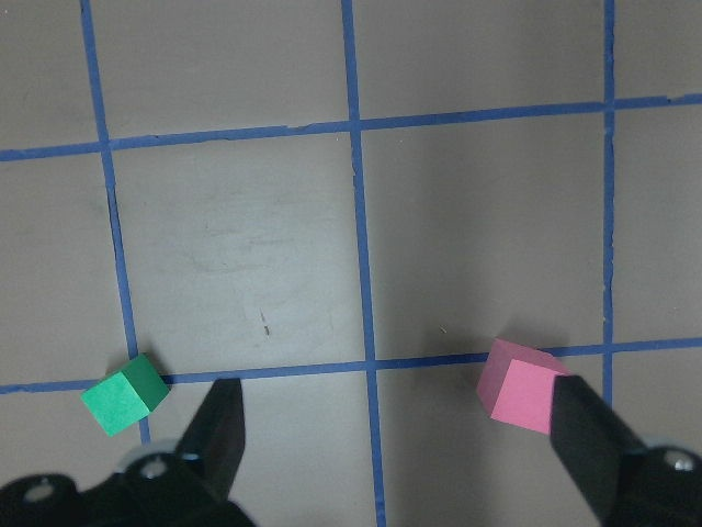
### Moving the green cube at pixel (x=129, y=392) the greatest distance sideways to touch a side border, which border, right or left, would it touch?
right

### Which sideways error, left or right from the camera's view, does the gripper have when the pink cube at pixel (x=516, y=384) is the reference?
left

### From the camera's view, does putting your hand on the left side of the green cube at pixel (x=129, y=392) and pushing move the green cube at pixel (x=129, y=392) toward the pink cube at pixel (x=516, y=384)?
yes

